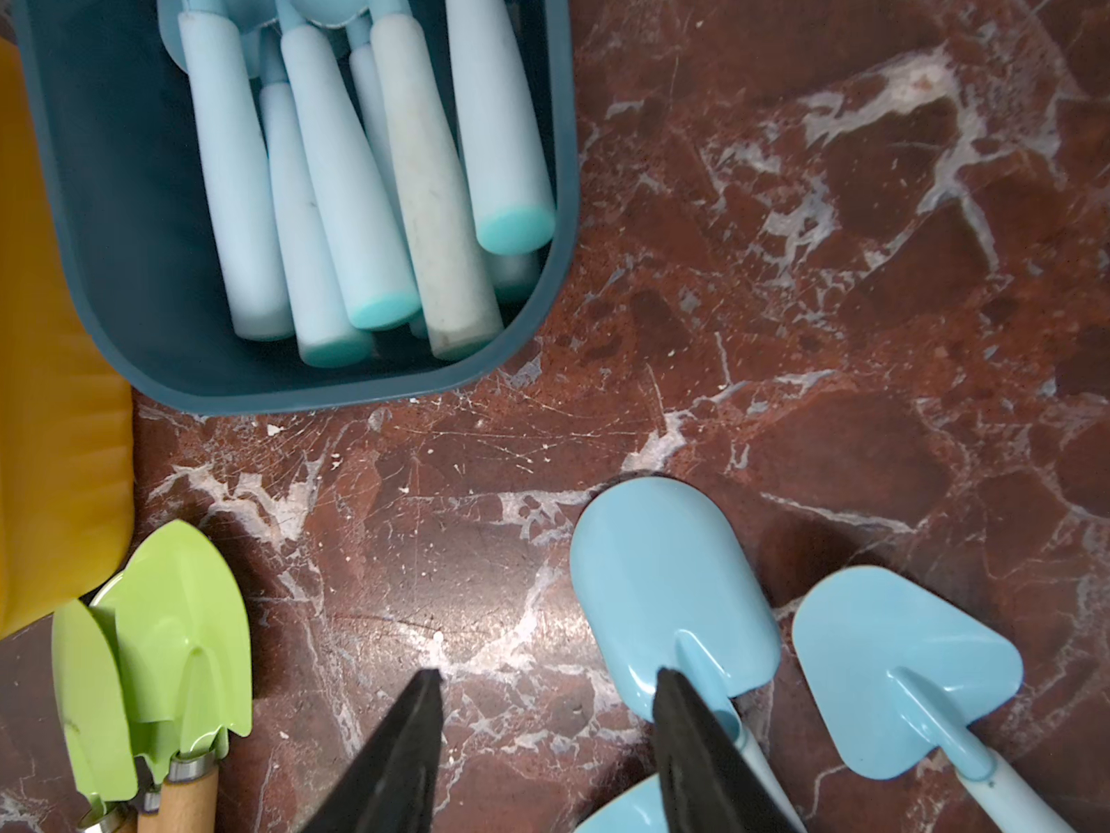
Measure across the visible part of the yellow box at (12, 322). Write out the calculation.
Physical span: about 20.5 cm
Edge pixels: (12, 44), (12, 634)
Apparent span = 634 - 44 = 590 px
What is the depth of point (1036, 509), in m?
0.178
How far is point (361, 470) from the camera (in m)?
0.215
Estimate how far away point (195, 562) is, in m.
0.223
